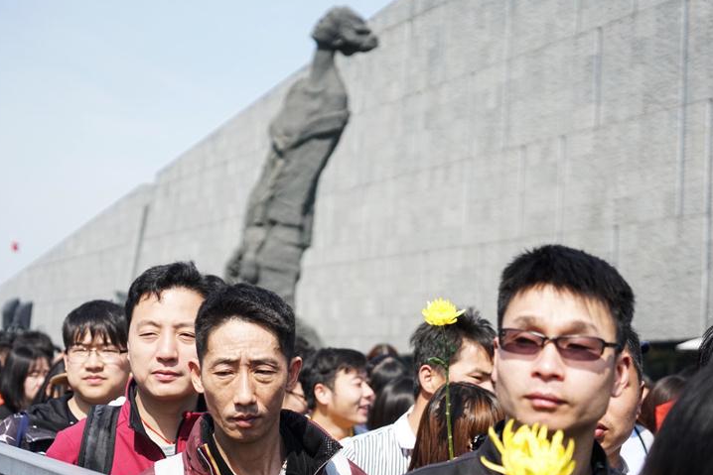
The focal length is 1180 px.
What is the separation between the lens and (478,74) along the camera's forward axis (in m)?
19.3

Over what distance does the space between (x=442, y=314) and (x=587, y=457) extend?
4.24ft

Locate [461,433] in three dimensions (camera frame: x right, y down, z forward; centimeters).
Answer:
(34, 65, 388)

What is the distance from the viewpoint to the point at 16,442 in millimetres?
4512

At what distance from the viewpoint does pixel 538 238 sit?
1715cm

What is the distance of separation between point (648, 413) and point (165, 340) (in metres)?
2.97

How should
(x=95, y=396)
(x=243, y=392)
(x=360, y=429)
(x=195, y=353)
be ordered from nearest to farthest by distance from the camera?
(x=243, y=392) → (x=195, y=353) → (x=95, y=396) → (x=360, y=429)

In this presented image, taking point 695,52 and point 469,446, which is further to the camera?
point 695,52

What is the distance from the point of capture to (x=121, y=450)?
3761 mm

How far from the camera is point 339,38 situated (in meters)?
14.3

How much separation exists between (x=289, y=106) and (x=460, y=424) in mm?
10841

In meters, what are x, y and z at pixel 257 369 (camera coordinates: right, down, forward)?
(-0.27, 0.36, 3.21)

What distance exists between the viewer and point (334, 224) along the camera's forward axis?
23.9 metres

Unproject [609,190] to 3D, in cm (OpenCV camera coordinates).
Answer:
(335, -62, 1567)

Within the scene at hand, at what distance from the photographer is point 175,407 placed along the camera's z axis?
3.85m

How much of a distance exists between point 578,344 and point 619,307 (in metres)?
0.17

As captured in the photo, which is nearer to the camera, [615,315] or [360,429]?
[615,315]

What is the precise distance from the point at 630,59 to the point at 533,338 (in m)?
13.9

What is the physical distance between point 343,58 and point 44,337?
56.2 ft

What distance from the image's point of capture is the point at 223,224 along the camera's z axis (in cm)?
2882

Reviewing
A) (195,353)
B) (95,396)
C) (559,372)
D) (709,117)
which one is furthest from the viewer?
(709,117)

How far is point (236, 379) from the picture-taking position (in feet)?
10.4
